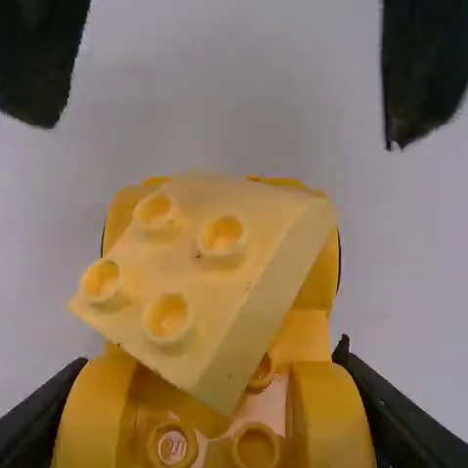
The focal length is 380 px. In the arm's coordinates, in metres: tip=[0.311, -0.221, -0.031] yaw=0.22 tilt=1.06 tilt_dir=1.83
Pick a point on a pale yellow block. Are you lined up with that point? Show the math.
Pale yellow block: at (223, 283)
Spot straight below the gripper: (213, 376)
Gap right in the picture ≈ 0.004 m
Gap up in the picture ≈ 0.005 m
Picture right, in the arm's axes = (cos(yaw), sin(yaw)) = (cos(0.22), sin(0.22)) = (0.976, 0.218)
Picture up, in the arm's axes = (-sin(yaw), cos(yaw)) = (-0.218, 0.976)
Move = gap right × picture right + gap up × picture up = 0.004 × (0.976, 0.218) + 0.005 × (-0.218, 0.976) = (0.003, 0.006) m
Target = tip + move = (0.311, -0.221) + (0.003, 0.006) = (0.314, -0.215) m
Length of the move = √(0.003² + 0.006²) = 0.007 m
Lined up (within 0.02 m)? 0.007 < 0.02, so yes
